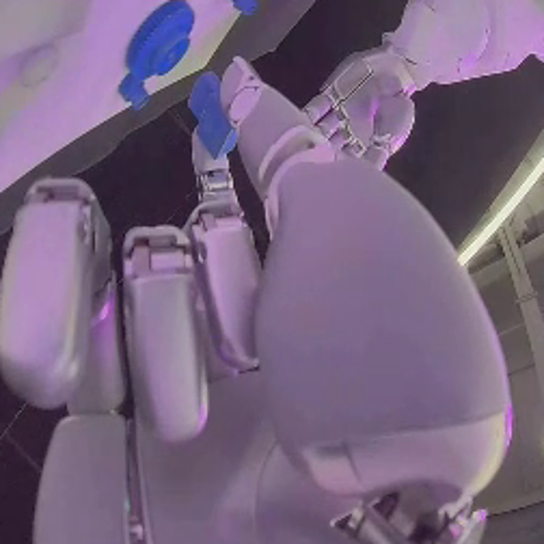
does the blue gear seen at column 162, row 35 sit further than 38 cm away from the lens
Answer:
no
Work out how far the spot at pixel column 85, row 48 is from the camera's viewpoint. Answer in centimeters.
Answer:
12.3
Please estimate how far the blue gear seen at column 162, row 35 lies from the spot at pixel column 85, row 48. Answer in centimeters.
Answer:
5.8
